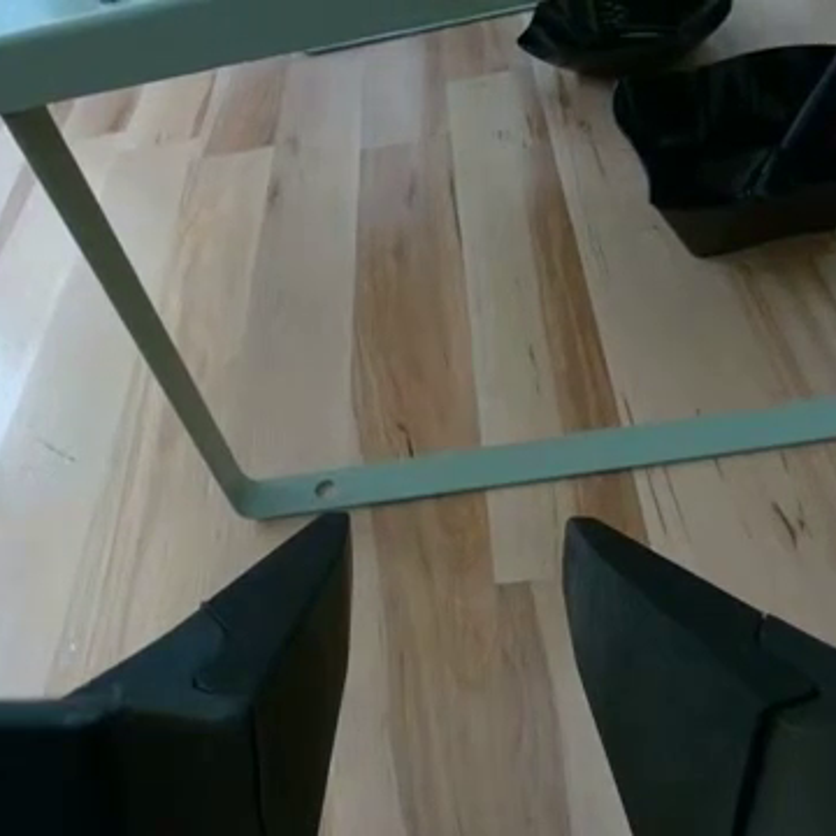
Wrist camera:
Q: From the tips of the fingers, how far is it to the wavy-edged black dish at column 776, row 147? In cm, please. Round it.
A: 26 cm
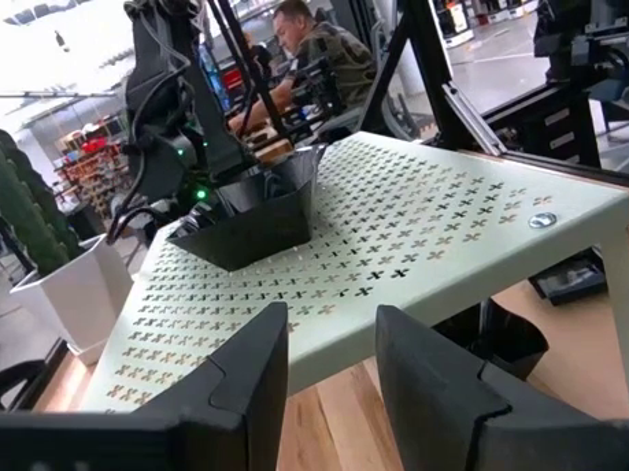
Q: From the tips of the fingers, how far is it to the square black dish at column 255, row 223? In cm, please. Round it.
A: 15 cm
